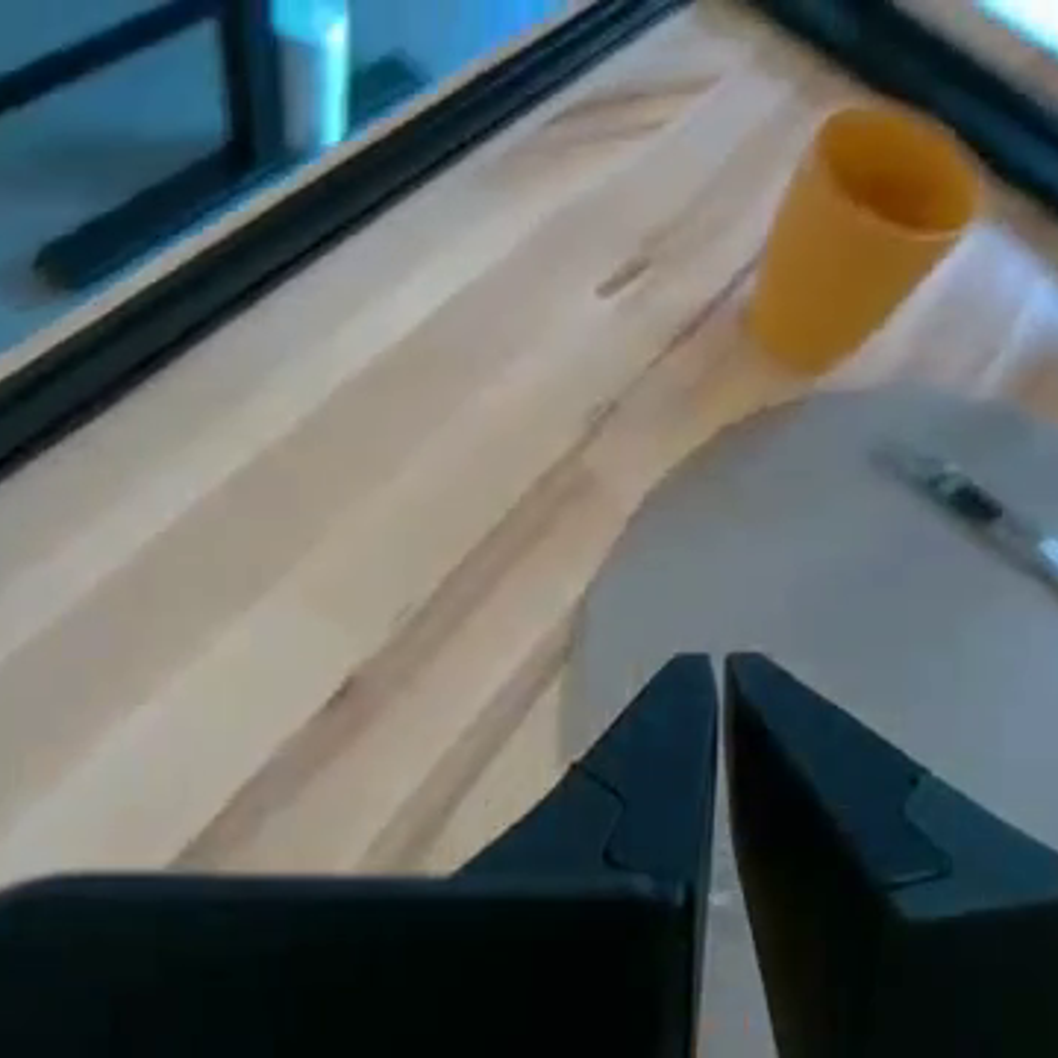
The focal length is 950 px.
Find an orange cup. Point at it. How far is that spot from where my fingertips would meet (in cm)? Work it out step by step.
Where the fingertips would meet: at (722, 708), depth ≈ 11.0 cm
Orange cup: at (877, 254), depth ≈ 38.1 cm
Forward = object depth - fingertip depth = 38.1 - 11.0 = 27.1 cm
Right of the fingertips ≈ 8.7 cm
Down from the fingertips ≈ -13.4 cm
Total distance = √(forward² + right² + down²) = √(27.1² + 8.7² + (-13.4)²) = 31.5 cm
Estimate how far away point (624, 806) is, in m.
0.069
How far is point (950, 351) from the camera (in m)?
0.491
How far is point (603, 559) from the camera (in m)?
0.383
